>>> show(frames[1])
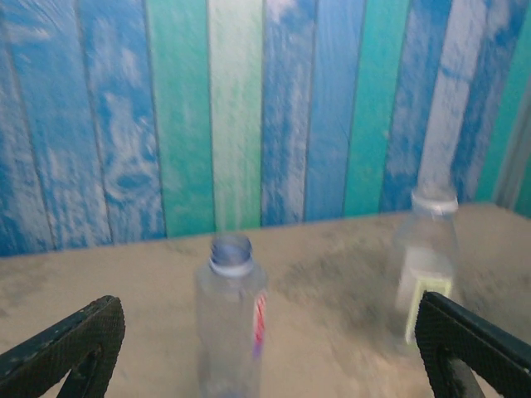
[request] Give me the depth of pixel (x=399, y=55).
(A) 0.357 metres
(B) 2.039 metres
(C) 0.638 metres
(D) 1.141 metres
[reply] C
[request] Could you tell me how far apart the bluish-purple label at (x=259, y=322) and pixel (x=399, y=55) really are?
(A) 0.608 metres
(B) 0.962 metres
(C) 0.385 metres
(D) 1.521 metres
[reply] A
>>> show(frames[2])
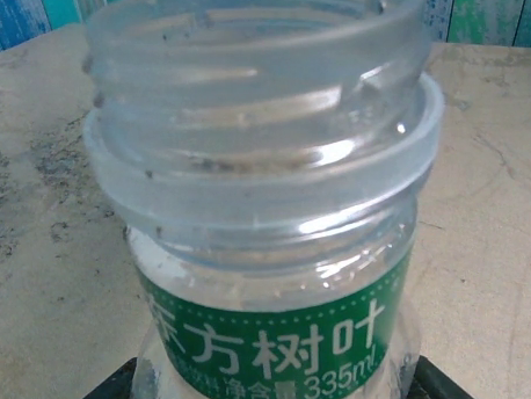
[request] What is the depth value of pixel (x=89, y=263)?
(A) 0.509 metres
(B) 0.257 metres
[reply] B
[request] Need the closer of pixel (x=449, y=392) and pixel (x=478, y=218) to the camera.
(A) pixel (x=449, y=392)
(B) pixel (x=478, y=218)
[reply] A
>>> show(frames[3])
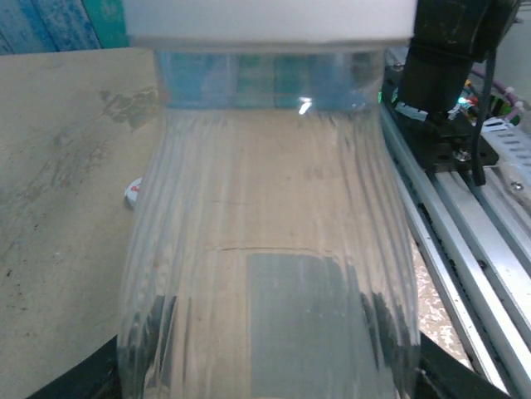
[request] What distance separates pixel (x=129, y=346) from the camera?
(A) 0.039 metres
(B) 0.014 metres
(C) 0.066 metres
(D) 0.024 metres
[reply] C
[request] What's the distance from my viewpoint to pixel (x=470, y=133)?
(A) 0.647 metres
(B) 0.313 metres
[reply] B
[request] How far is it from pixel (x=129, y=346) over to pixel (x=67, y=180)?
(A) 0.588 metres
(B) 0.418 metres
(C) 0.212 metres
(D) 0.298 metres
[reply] D
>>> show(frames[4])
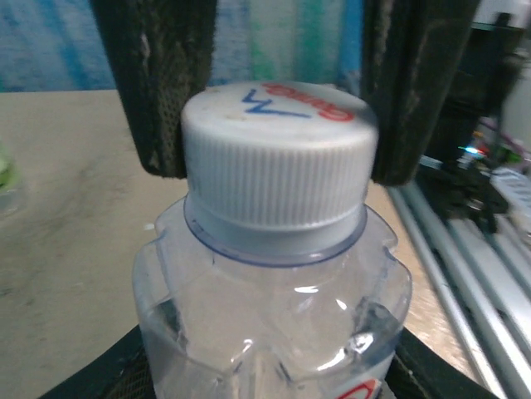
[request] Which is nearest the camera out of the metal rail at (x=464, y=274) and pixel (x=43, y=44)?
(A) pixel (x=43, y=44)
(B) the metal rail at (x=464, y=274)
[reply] B
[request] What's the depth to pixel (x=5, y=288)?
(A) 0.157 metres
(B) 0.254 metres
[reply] B
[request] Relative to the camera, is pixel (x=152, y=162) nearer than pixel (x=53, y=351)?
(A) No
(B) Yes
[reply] B
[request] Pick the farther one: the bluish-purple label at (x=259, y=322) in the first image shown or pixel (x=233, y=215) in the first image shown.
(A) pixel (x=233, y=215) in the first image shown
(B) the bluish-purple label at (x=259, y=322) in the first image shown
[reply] A
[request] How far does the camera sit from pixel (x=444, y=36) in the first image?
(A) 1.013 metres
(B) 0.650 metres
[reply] B
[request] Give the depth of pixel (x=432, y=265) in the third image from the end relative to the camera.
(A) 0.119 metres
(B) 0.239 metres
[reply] B
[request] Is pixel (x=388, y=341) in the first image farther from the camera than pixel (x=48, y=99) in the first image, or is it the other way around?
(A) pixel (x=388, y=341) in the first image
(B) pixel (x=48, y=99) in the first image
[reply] B
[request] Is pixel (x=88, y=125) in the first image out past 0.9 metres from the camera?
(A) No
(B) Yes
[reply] A
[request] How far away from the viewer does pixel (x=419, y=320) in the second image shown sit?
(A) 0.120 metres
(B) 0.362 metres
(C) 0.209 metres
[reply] C
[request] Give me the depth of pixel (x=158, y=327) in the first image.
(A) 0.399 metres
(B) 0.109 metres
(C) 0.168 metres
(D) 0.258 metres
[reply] A
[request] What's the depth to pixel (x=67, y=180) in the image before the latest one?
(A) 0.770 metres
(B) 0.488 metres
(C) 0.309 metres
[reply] C
